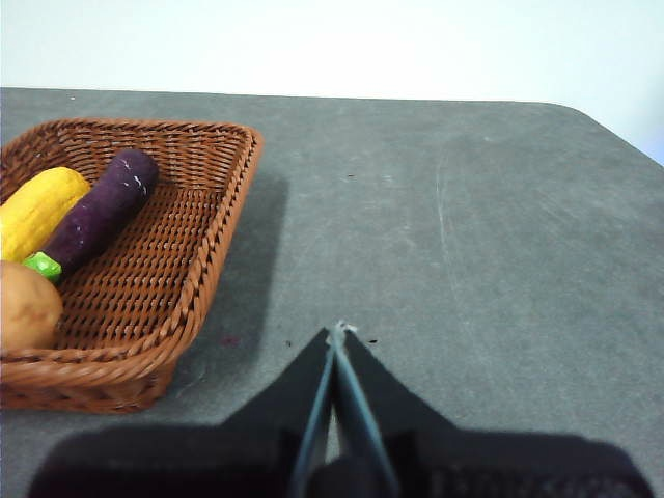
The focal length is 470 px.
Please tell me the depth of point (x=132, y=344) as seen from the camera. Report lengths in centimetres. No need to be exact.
20 cm.

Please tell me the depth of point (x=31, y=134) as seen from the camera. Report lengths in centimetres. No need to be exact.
38 cm.

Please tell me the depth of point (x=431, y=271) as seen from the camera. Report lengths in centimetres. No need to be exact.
36 cm.

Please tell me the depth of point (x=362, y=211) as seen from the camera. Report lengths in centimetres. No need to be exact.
43 cm.

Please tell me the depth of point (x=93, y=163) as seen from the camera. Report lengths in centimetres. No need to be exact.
41 cm.

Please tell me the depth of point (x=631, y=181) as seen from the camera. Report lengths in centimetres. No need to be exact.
51 cm.

